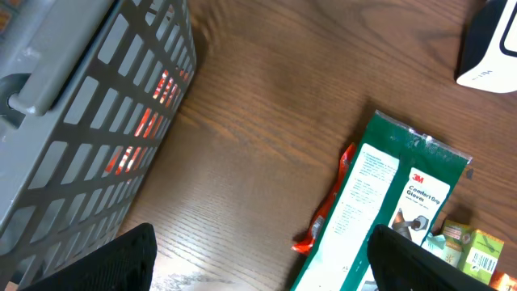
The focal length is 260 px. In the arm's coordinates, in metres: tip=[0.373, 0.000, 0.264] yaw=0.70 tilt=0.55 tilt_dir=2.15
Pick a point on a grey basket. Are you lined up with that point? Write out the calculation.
Grey basket: pixel (79, 145)
Where the gripper would land: (244, 186)
Offset right in the image ~ -0.098 m
Offset up in the image ~ 0.038 m
Image right, in the arm's axes = (cos(yaw), sin(yaw)) = (cos(0.70), sin(0.70)) = (0.765, 0.644)
Image up, in the arm's axes = (-sin(yaw), cos(yaw)) = (-0.644, 0.765)
Move = offset right * image right + offset up * image up = -0.098 * (0.765, 0.644) + 0.038 * (-0.644, 0.765) = (-0.099, -0.034) m
New position = tip + move = (0.373, 0.000) + (-0.099, -0.034) = (0.274, -0.034) m
Distance to move = sqrt((-0.099)**2 + (-0.034)**2) = 0.105 m
Lined up (within 0.02 m)? 0.105 >= 0.02, so no
